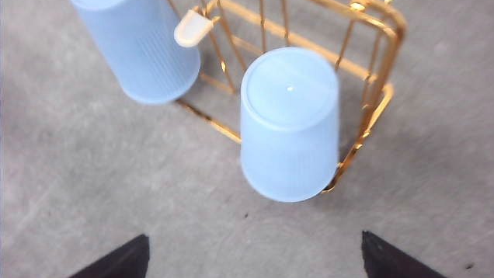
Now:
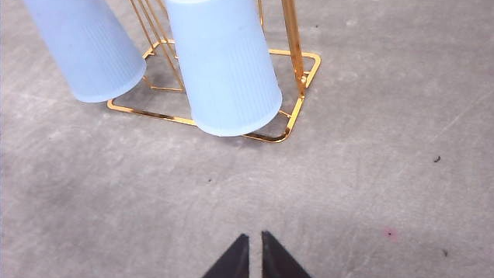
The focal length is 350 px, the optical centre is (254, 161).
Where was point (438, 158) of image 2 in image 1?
[471, 264]
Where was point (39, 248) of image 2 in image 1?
[84, 239]
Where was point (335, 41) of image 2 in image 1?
[414, 71]
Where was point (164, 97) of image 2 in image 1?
[213, 91]
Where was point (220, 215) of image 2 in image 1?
[251, 259]
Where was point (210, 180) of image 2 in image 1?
[246, 216]
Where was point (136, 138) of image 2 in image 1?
[180, 139]
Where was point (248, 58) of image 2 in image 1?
[315, 161]
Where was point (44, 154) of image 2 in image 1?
[86, 128]
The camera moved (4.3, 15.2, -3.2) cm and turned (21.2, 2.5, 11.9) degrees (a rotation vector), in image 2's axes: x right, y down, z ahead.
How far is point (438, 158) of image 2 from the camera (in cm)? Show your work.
Match in image 1: (471, 264)
Lens distortion: small
Without the rotation = (471, 264) rotated by (-21.2, -2.5, -11.9) degrees = (519, 365)
Parallax in y = 365 − 158 = 207 px
Pixels from centre = 365 − 161 = 204 px
Depth = (focal length × move down − pixels from centre × move ahead) ÷ parallax = (350 × 15.2 − 204 × (-3.2)) ÷ 207 = (5320 − (-652.8)) ÷ 207 = 5972.8 ÷ 207 = 28.9 cm
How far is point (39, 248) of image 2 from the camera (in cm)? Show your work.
Match in image 1: (84, 239)
Lens distortion: small
Without the rotation = (84, 239) rotated by (-21.2, -2.5, -11.9) degrees = (68, 445)
Parallax in y = 445 − 248 = 197 px
Pixels from centre = 445 − 161 = 284 px
Depth = (focal length × move down − pixels from centre × move ahead) ÷ parallax = (350 × 15.2 − 284 × (-3.2)) ÷ 197 = (5320 − (-908.8)) ÷ 197 = 6228.8 ÷ 197 = 31.6 cm
